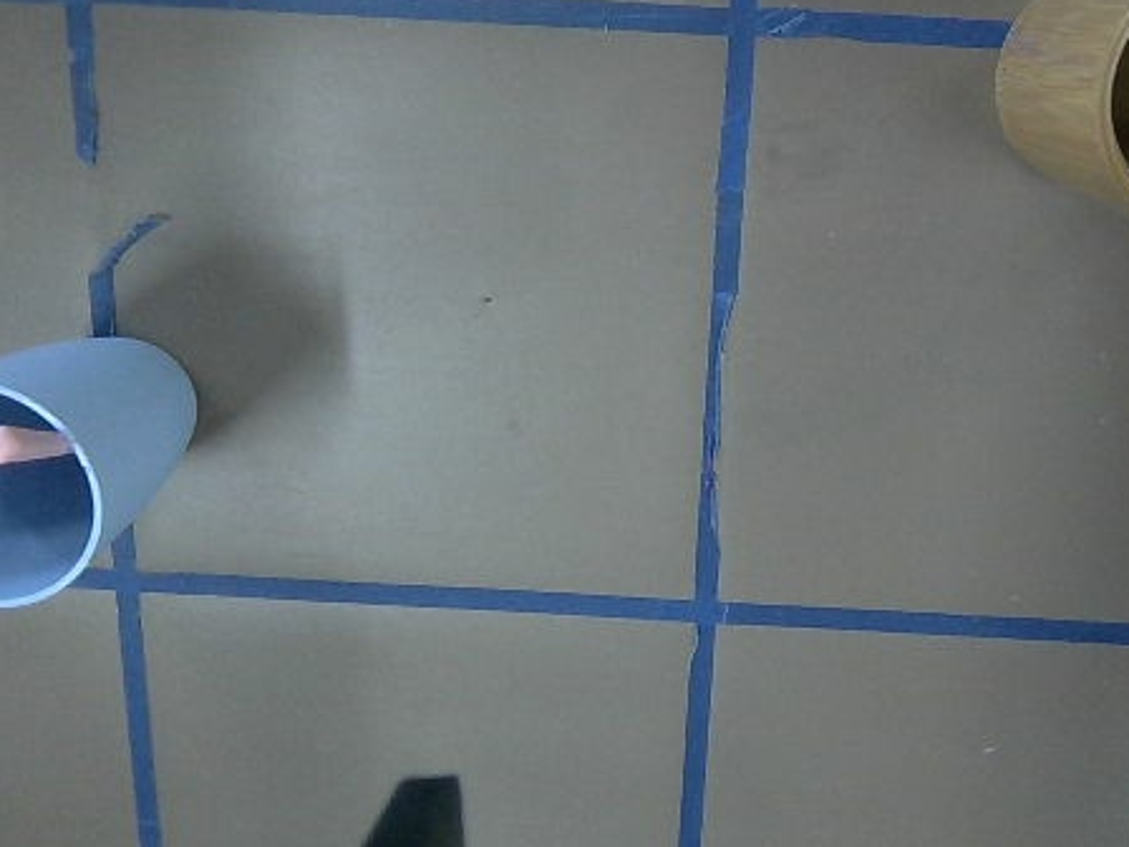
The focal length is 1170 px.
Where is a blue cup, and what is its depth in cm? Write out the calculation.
Location: (6, 535)
Edge pixels: (55, 344), (55, 591)
Size in pixels = 591 − 344 = 247 px
Physical size ≈ 8.8 cm
Depth = focal length × physical size / size in pixels = 1170 × 8.8 / 247 = 41.7 cm
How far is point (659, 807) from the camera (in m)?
0.52
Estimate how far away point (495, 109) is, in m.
0.44
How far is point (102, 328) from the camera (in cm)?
46.7
